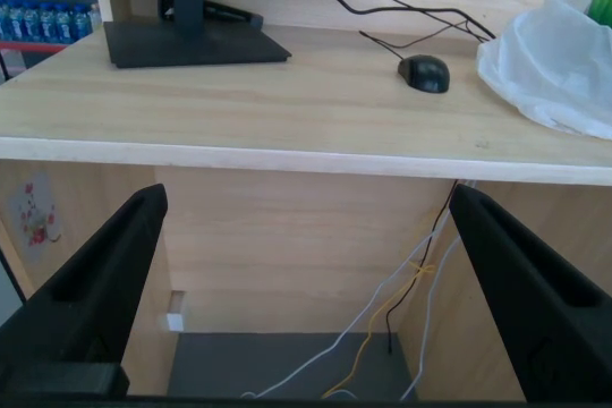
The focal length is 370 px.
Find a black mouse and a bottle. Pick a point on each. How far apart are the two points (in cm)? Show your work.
Black mouse: at (422, 68), depth ≈ 44.8 cm
Bottle: at (49, 27), depth ≈ 151.6 cm
Gap across the image ≈ 129.2 cm
Depth gap = 151.6 − 44.8 = 106.8 cm
Distance = √(gap across the image² + depth gap²) = √(129.2² + 106.8²) = 167.6 cm
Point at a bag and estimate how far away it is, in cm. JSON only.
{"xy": [562, 66], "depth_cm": 37.5}
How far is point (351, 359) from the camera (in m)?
1.18
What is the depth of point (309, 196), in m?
0.90
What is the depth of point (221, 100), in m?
0.37
